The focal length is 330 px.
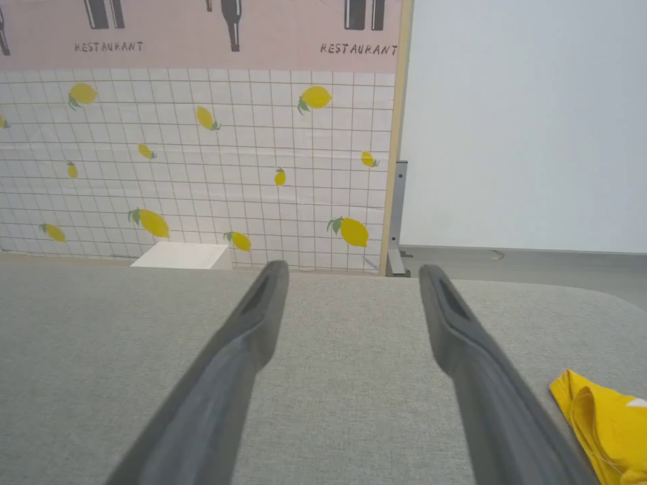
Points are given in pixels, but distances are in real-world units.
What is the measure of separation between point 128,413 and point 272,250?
0.754 meters

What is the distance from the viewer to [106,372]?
0.304 m

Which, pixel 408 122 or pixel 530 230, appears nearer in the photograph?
pixel 408 122

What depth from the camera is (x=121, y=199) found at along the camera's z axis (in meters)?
0.991

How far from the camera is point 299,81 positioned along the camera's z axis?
0.796 m

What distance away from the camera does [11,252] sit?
1128 mm

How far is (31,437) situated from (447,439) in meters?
0.311

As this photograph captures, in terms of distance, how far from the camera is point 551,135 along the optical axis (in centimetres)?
93.2

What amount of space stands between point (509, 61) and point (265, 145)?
0.698 meters

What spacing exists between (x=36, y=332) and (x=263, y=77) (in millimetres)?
683

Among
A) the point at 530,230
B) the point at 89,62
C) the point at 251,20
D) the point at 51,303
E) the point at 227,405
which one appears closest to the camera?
the point at 227,405

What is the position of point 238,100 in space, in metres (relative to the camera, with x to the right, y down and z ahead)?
(-0.208, -0.353, 0.831)

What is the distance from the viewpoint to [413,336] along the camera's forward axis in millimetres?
342

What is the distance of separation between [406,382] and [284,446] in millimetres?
114

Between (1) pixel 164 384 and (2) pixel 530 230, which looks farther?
(2) pixel 530 230

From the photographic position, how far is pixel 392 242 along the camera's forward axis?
111.8 centimetres

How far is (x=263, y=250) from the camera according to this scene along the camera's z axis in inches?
40.06

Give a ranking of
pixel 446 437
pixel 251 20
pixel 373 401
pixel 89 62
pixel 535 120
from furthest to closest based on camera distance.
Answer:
pixel 535 120, pixel 89 62, pixel 251 20, pixel 373 401, pixel 446 437

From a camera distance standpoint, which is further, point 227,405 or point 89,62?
point 89,62

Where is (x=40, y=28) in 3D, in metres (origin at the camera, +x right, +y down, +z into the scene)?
(-0.691, -0.522, 0.805)

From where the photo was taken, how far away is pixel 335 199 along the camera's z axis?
3.007ft

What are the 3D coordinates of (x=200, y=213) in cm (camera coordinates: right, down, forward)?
(-35.5, -8.3, 98.5)

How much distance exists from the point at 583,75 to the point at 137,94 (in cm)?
118.5
